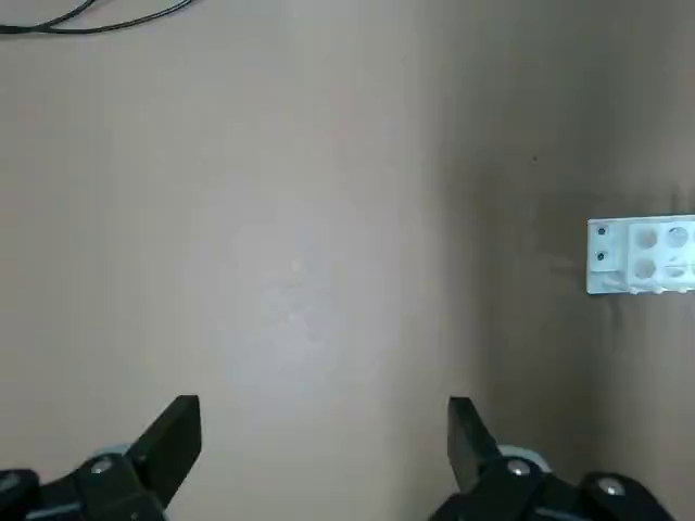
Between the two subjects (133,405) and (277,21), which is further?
(133,405)

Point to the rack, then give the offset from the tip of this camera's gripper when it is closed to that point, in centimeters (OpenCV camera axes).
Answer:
(643, 255), offset (33.5, -6.3, 30.9)

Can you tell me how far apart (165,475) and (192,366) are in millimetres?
558

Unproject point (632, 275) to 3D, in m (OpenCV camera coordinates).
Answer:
(0.318, 0.010, 0.469)

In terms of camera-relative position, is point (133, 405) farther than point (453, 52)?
Yes

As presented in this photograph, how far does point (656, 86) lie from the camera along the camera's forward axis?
524 mm

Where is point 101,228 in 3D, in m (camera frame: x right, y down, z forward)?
(-0.361, -0.055, 0.609)

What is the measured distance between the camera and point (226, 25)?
0.552m

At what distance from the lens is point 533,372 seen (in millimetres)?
594

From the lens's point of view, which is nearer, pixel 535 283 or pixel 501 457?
pixel 501 457

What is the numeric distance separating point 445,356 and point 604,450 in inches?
10.63

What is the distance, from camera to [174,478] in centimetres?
12.2

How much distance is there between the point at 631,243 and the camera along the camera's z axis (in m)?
0.464

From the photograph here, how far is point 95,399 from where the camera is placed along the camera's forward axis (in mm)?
654

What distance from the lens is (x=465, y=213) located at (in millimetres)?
567

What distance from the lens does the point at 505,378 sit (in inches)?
23.57

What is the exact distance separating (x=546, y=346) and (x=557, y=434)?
0.135m

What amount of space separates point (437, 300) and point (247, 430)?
1.149 feet
